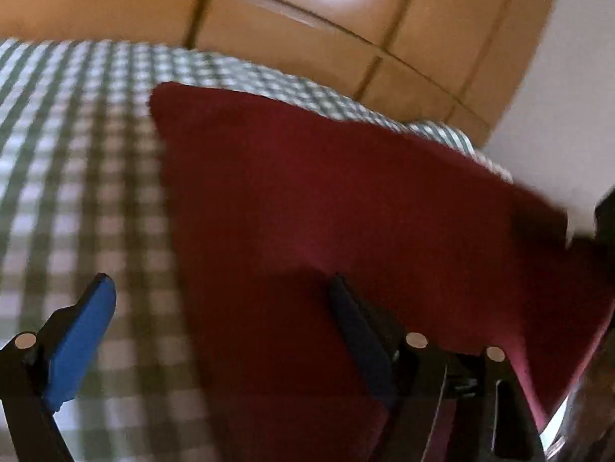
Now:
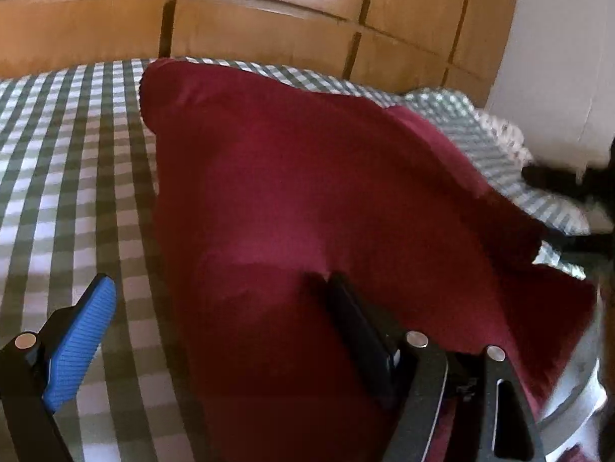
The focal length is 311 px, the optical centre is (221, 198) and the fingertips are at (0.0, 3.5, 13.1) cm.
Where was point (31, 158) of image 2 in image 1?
[49, 139]
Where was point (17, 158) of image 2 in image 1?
[33, 136]
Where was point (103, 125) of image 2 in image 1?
[125, 113]
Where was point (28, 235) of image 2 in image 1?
[47, 227]
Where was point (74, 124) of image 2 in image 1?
[95, 106]
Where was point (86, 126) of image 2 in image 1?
[107, 111]
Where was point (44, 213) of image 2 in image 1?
[62, 204]
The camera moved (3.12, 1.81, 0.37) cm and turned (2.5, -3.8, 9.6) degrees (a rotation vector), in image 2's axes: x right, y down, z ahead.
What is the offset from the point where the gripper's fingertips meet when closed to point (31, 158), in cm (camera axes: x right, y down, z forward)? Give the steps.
In image 1: (49, 139)
Lens distortion: too large to triangulate
Depth ≈ 22.7 cm
Right of the camera ≈ -16.1 cm
Down from the camera ≈ -3.4 cm
Offset = (right, down, depth) − fingertips = (-16.1, -3.4, 22.7) − (0.0, 3.5, 13.1) = (-16.1, -6.9, 9.6) cm
Would closing now pinch that exact spot? no
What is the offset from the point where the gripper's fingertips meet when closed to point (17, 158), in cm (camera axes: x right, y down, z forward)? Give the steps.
In image 1: (33, 136)
Lens distortion: too large to triangulate
Depth ≈ 22.4 cm
Right of the camera ≈ -17.6 cm
Down from the camera ≈ -3.5 cm
Offset = (right, down, depth) − fingertips = (-17.6, -3.5, 22.4) − (0.0, 3.5, 13.1) = (-17.6, -7.0, 9.3) cm
Would closing now pinch that exact spot? no
